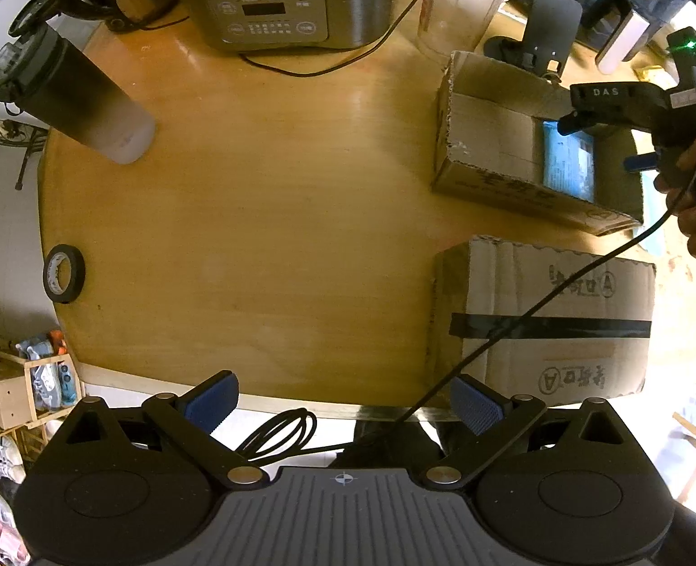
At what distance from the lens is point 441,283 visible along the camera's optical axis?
285mm

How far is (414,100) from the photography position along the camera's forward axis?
0.320m

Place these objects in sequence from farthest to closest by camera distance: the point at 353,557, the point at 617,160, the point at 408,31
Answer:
the point at 408,31 > the point at 617,160 > the point at 353,557

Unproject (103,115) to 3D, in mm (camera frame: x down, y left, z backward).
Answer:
(-168, 237, -234)

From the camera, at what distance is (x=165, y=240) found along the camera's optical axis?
31.3cm

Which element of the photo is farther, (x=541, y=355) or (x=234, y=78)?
(x=234, y=78)

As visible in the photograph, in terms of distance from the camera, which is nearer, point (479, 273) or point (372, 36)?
point (479, 273)

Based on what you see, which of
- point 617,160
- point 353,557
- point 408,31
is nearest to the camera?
point 353,557

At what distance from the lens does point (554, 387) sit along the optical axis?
22.4 centimetres

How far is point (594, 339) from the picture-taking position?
0.226 meters

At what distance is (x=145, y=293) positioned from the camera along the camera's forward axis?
0.311m

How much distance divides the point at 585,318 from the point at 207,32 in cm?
44.6

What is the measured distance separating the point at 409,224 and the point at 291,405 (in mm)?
208

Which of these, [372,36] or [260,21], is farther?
[372,36]

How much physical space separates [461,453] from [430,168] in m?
0.300

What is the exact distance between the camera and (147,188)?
0.315 meters

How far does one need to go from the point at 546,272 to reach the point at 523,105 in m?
0.209

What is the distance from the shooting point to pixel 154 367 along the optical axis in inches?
12.13

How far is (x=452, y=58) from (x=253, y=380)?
14.13 inches

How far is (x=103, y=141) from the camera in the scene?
25.7cm

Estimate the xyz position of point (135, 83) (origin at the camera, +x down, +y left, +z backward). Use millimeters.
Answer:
(-269, 278, -320)

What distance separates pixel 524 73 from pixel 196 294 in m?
0.396

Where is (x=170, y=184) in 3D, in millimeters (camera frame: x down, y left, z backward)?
(-108, 190, -315)
